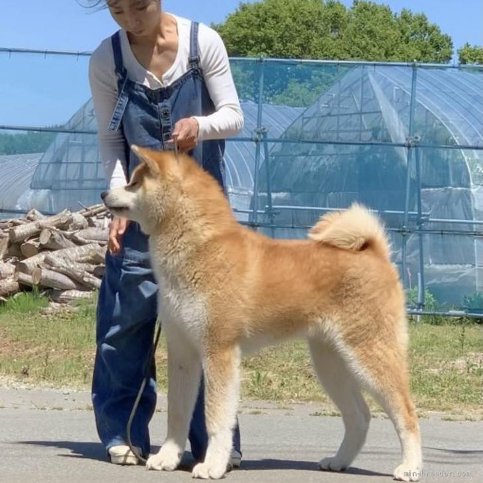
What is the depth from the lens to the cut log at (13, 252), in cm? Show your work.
Opposite edges: (3, 255), (22, 255)
Real span parallel to the image plane ≈ 25.8 cm
Apparent span = 22 - 3 = 19 px
Focal length ≈ 1060 px
Distance from the camera = focal length × real span / apparent span = 1060 × 25.8 / 19 = 1439.4 cm
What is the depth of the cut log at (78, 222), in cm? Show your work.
Opposite edges: (69, 225), (88, 225)
Real span parallel to the image plane ≈ 26.4 cm
Apparent span = 88 - 69 = 19 px
Distance from the camera = focal length × real span / apparent span = 1060 × 26.4 / 19 = 1472.8 cm
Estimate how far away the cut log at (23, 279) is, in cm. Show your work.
Opposite edges: (15, 276), (33, 281)
Real span parallel to the image plane ≈ 24.4 cm
Apparent span = √((33 - 15)² + (281 - 276)²) = 19 px
Distance from the camera = focal length × real span / apparent span = 1060 × 24.4 / 19 = 1361.3 cm
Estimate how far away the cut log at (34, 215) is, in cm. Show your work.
Opposite edges: (25, 216), (45, 216)
Real span parallel to the image plane ≈ 27.9 cm
Apparent span = 45 - 25 = 20 px
Distance from the camera = focal length × real span / apparent span = 1060 × 27.9 / 20 = 1478.7 cm
